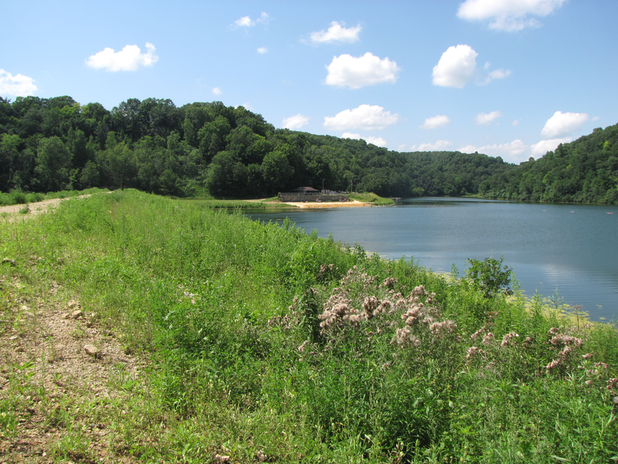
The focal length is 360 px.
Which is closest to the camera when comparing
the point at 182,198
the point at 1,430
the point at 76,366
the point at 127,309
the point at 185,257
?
the point at 1,430

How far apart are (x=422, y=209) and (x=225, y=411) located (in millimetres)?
67145

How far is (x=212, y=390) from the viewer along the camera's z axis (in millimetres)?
3455

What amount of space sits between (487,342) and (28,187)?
65.9 metres

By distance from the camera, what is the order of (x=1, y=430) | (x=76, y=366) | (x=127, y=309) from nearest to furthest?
(x=1, y=430), (x=76, y=366), (x=127, y=309)

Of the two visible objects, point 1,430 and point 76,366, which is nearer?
point 1,430

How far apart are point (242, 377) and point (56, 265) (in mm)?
4867

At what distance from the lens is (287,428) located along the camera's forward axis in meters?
3.03

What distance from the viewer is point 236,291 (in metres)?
6.36

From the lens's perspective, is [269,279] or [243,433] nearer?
[243,433]

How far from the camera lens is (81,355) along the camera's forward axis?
3879 millimetres

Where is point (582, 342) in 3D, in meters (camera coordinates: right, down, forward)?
(3.11, 1.26, 4.14)

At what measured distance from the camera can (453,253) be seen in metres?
19.1

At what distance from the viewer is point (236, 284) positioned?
22.2 ft

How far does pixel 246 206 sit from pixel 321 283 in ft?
196

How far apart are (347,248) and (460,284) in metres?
3.86

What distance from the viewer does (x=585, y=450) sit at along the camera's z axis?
2430 millimetres

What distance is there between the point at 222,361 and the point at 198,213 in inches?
418

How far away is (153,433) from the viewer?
2924 mm

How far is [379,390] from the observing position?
313cm

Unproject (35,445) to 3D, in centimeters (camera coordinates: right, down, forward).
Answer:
(-192, 150, 256)

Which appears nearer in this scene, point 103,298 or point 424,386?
point 424,386

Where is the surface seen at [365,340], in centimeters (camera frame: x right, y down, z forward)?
(61, 116, 389)
